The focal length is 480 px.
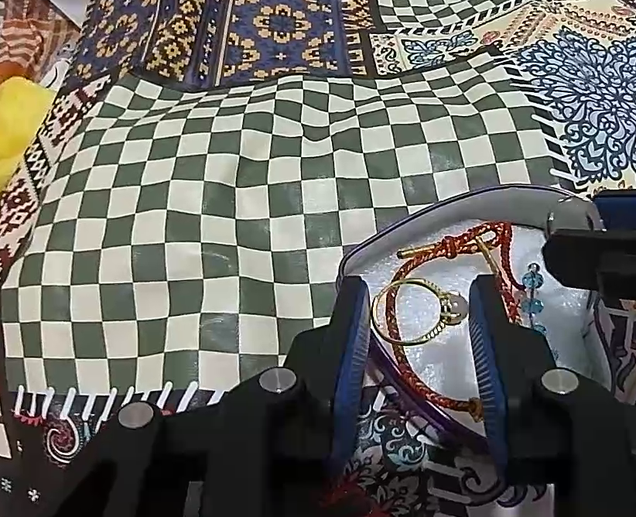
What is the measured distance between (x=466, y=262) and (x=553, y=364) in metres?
0.08

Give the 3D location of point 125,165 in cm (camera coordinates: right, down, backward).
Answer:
(-9.0, -3.8, -20.5)

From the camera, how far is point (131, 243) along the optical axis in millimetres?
184

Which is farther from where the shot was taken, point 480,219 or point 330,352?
point 480,219

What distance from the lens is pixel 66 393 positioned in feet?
0.56

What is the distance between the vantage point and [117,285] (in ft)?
0.59

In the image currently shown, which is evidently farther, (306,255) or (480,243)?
(306,255)

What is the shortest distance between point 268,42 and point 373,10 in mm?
93

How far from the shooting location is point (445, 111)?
21.6cm

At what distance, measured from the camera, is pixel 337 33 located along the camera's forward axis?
0.30 metres

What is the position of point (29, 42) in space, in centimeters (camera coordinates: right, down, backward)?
(-47.7, -30.0, -59.5)

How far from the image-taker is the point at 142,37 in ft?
0.94

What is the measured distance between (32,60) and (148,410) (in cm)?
72.2

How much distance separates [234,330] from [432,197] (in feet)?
0.33

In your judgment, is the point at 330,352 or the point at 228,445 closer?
the point at 228,445

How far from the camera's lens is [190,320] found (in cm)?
17.6

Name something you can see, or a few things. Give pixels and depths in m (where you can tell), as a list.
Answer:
- plain silver ring [572, 218]
- gold ring [456, 307]
- patchwork bedspread [282, 168]: 0.208 m
- purple-rimmed box [459, 207]: 0.167 m

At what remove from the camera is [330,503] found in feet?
0.49
